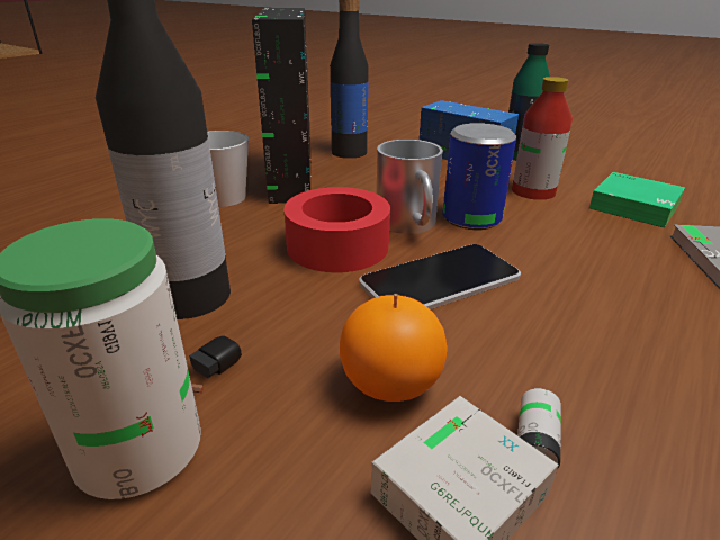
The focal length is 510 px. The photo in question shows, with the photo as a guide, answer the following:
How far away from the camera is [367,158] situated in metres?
0.831

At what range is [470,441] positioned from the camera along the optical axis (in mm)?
301

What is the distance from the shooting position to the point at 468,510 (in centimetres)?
26.3

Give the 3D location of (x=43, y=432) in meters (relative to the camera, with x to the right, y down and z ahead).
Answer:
(-0.213, 0.109, 0.341)

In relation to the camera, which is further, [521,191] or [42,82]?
[42,82]

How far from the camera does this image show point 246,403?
0.365 meters

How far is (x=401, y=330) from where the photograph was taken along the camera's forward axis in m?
0.332

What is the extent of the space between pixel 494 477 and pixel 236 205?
493 mm

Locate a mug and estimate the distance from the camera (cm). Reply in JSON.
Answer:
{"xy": [408, 181], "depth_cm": 56.5}

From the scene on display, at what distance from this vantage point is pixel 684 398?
0.373 m

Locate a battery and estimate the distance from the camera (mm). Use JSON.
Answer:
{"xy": [541, 422], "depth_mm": 319}

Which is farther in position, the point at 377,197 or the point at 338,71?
the point at 338,71

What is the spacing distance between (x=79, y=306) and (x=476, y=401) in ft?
0.873

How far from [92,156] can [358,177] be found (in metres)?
0.439

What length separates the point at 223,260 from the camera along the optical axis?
45.9 centimetres

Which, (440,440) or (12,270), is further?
(440,440)

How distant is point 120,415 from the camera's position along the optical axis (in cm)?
26.3

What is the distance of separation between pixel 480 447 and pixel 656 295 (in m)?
0.301

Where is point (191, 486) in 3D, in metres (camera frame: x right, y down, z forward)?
(-0.102, 0.131, 0.307)

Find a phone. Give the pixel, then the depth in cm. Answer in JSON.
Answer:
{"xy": [442, 277], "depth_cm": 50.0}

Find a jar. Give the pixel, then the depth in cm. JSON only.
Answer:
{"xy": [102, 352], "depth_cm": 24.2}
